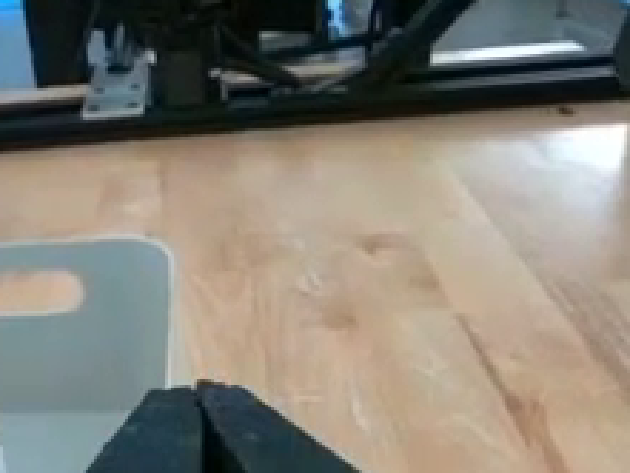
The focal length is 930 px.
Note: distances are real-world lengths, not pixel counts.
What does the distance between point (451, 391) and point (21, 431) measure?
182 mm

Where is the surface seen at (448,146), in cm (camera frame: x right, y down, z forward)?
(8.8, -6.2, 68.0)

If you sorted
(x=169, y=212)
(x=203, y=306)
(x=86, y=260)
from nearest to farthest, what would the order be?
1. (x=86, y=260)
2. (x=203, y=306)
3. (x=169, y=212)

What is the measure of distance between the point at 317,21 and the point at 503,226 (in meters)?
0.482

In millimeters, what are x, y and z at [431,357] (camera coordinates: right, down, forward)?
(49, 54, 434)

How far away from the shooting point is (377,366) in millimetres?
428

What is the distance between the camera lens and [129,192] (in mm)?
620

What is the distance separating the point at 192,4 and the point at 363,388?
389mm

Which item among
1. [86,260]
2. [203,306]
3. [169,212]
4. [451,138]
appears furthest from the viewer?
[451,138]

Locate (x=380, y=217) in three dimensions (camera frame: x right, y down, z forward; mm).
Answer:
(35, -11, 571)

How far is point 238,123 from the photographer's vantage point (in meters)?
0.727

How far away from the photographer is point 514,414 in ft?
1.300

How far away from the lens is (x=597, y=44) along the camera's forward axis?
2.740 ft

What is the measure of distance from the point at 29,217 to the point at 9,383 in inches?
8.94

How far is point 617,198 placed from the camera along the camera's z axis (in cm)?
59.3

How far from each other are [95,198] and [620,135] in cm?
36.0

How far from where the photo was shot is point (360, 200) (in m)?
0.599

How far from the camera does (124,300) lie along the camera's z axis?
36.3cm

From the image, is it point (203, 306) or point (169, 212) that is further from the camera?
point (169, 212)

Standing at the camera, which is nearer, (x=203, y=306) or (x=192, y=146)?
(x=203, y=306)

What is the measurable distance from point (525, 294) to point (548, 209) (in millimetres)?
108

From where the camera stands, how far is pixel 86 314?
1.203ft

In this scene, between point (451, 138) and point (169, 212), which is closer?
point (169, 212)
